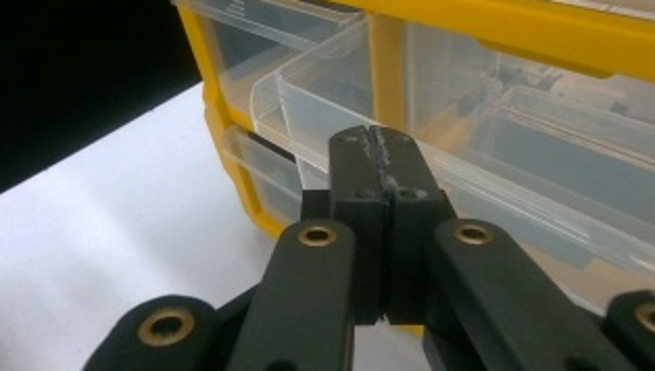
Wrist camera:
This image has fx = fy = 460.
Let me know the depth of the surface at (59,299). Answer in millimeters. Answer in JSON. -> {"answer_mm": 340}
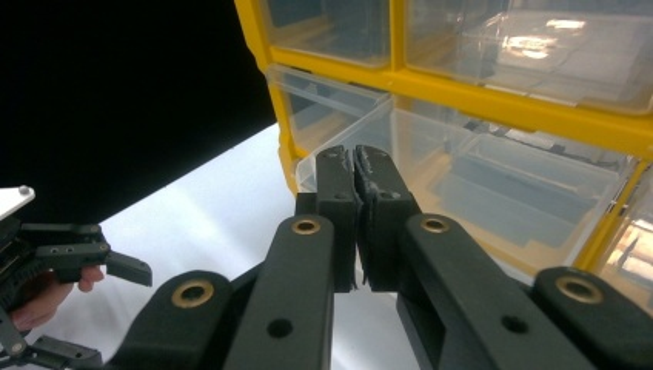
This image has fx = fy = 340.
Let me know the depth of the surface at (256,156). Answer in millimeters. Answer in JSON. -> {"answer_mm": 542}
